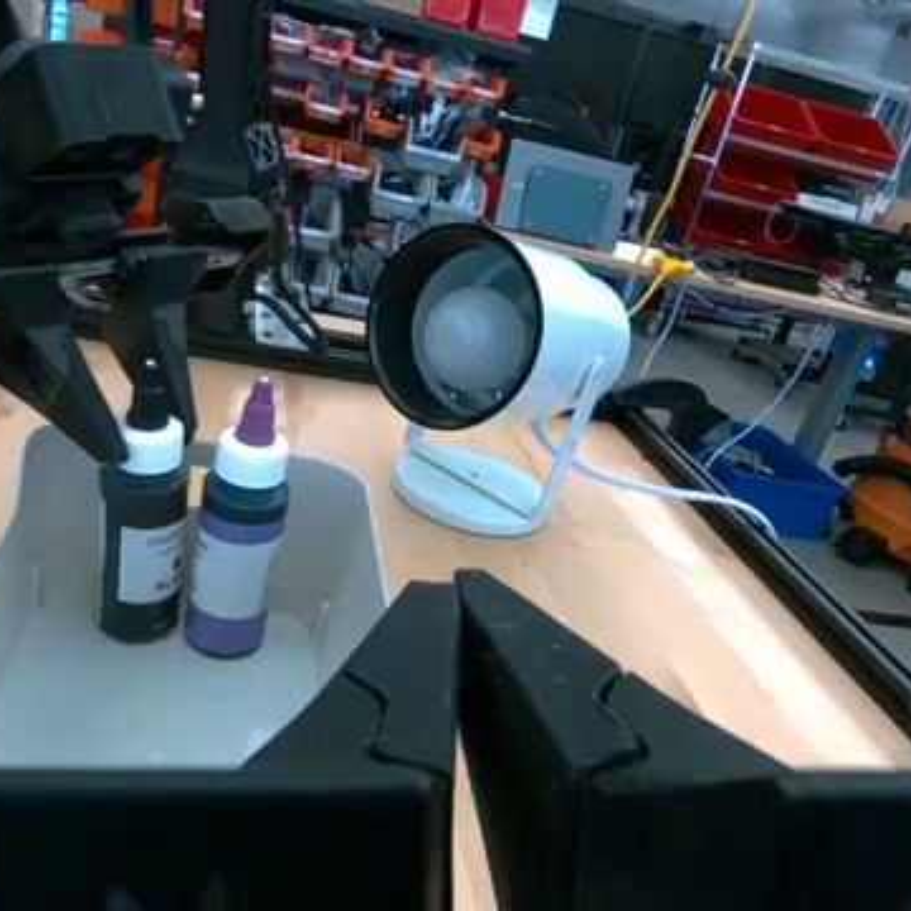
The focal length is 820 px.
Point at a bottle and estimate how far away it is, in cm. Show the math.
Position in the image: (244, 497)
Edge pixels: (216, 657), (267, 378)
Size in the image = sqrt((267 - 216)^2 + (657 - 378)^2) = 284 px
Actual size: about 11.8 cm
Distance from the camera = focal length * actual size / size in the image = 820 * 11.8 / 284 = 34.1 cm
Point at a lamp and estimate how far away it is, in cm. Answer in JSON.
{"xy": [497, 332], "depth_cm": 45.2}
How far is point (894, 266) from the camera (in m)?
3.37
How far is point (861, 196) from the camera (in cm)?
380.7
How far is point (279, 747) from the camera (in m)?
0.06
